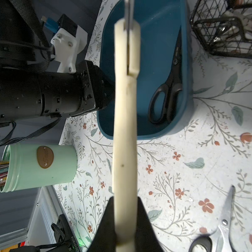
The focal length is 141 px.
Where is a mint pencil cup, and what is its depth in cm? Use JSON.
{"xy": [40, 168], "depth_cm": 33.4}
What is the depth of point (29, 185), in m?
0.332
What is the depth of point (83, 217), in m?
0.349
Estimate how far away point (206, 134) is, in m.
0.195
